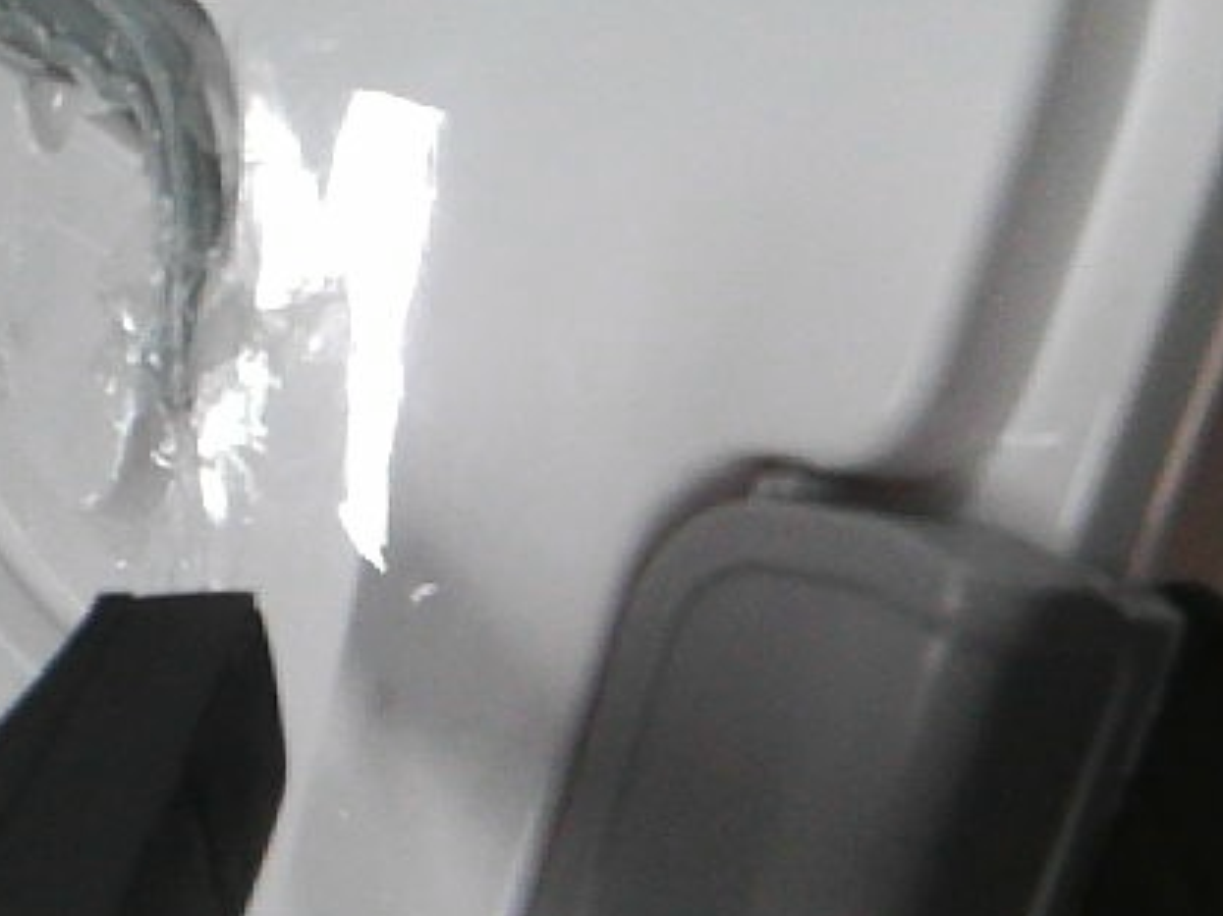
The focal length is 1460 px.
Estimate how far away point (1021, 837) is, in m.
0.09
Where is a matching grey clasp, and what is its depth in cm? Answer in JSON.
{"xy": [856, 784], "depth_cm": 8.8}
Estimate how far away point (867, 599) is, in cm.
8.8
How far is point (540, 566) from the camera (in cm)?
11.4
